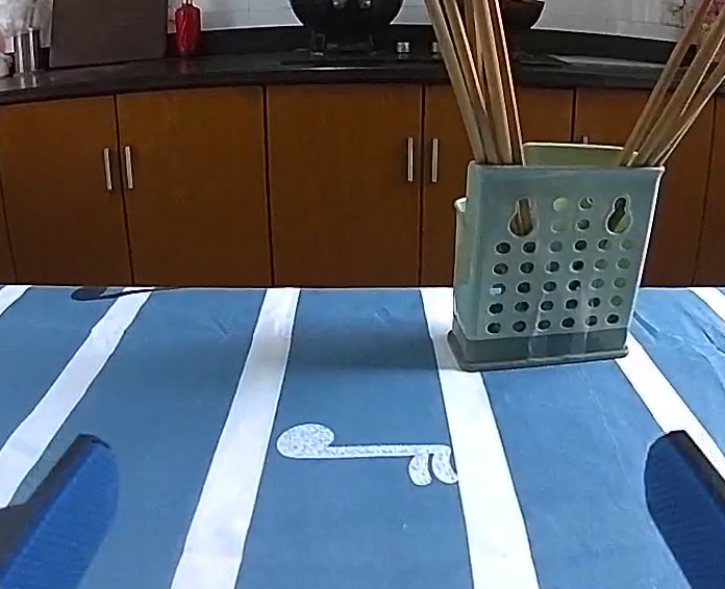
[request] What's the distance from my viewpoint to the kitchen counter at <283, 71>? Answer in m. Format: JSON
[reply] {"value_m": 1.436}
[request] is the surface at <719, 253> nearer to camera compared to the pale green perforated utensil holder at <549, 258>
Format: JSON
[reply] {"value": false}
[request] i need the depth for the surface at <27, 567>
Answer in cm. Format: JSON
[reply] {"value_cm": 7.8}
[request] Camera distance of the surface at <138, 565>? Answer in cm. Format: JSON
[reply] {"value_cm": 26.1}
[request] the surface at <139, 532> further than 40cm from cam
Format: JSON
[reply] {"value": false}
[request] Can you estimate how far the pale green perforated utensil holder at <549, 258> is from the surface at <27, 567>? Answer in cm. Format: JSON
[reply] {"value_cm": 37.0}
